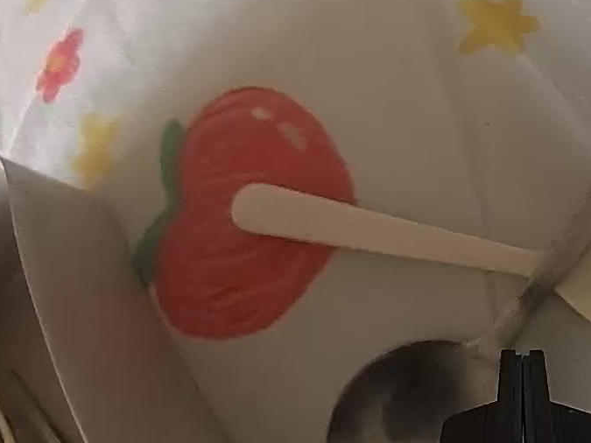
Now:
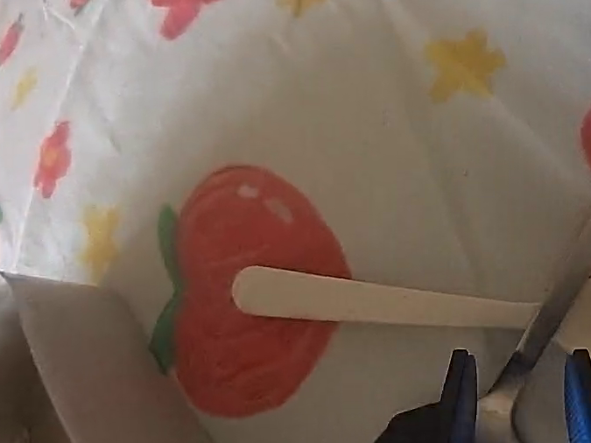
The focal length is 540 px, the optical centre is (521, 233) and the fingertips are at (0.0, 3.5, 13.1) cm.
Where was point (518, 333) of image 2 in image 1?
[522, 280]
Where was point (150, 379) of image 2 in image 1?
[128, 294]
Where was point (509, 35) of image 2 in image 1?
[544, 3]
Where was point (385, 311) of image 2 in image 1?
[388, 242]
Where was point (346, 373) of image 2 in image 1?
[337, 300]
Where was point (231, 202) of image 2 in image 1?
[242, 122]
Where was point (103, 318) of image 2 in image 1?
[90, 224]
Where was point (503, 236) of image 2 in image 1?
[516, 185]
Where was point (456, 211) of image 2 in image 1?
[473, 156]
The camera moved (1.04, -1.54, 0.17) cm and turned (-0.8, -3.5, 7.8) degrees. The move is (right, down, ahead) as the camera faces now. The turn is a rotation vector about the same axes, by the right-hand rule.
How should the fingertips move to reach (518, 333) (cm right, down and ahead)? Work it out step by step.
In image 1: (522, 280)
Lens distortion: small
Corrected for the turn = (522, 280) rotated by (0.8, 3.5, -7.8) degrees = (561, 270)
Disparity in y = 270 - 333 = -63 px
Pixels from centre = 270 - 233 = 37 px
Depth = (focal length * move down - pixels from centre * move ahead) / disparity = (540 * (-1.54) - 37 * 0.17) / (-63) = (-831.6 - 6.29) / (-63) = -837.89 / (-63) = 13.3 cm
Right of the camera = (x - centre x) * depth / focal length = (518 - 521) * 13.3 / 540 = -0.1 cm
Down from the camera = (y - centre y) * depth / focal length = (333 - 233) * 13.3 / 540 = 2.5 cm
From the fingertips = (right, down, depth) - fingertips = (-0.1, 2.5, 13.3) - (0.0, 3.5, 13.1) = (-0.1, -1.0, 0.2) cm
Is that point where the fingertips would close? maybe
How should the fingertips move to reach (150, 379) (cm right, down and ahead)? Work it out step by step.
In image 1: (128, 294)
Lens distortion: too large to triangulate
Estimated depth ≈ 13.9 cm
Right of the camera ≈ -12.0 cm
Down from the camera ≈ 4.7 cm
From the fingertips = (right, down, depth) - fingertips = (-12.0, 4.7, 13.9) - (0.0, 3.5, 13.1) = (-12.0, 1.2, 0.8) cm
Is that point where the fingertips would close? no
